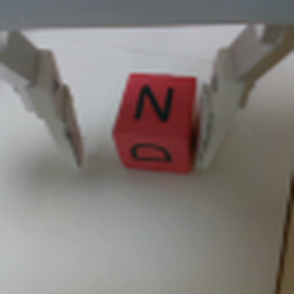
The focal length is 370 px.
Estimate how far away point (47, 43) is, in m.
0.25
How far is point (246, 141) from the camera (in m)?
0.19
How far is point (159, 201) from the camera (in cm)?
17.8
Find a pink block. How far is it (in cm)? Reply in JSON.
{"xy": [148, 120], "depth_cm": 16.0}
